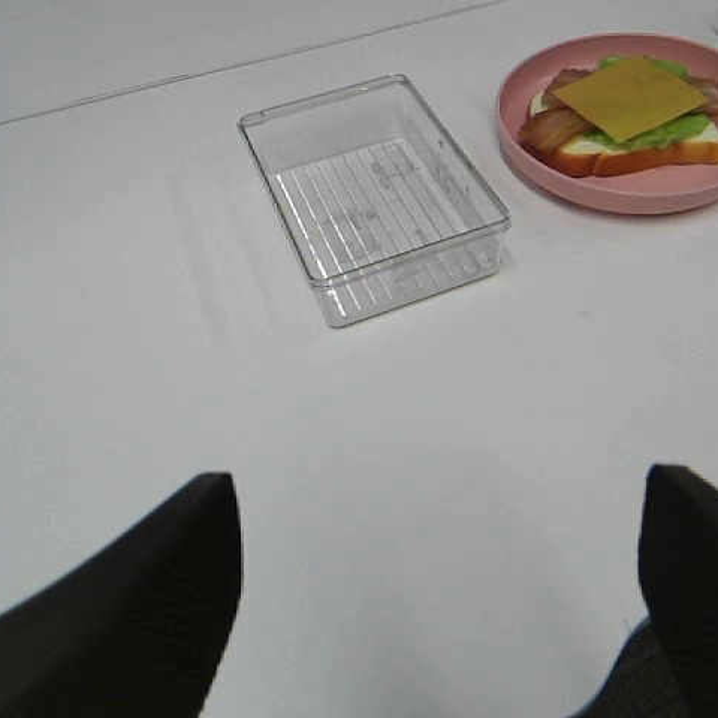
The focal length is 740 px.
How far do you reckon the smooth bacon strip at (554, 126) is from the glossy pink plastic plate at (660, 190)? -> That's roughly 92 mm.
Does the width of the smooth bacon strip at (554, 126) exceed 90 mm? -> no
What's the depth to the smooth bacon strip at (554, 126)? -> Looks like 553 mm.
